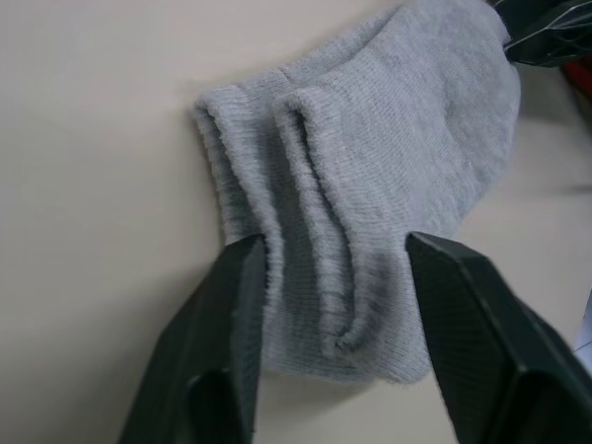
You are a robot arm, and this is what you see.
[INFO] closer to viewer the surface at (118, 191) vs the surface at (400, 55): surface at (118, 191)
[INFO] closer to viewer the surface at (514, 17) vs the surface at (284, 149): surface at (284, 149)
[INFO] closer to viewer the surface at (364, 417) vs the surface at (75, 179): surface at (75, 179)
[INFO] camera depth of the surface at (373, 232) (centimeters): 10
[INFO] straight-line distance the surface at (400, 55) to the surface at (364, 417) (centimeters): 12
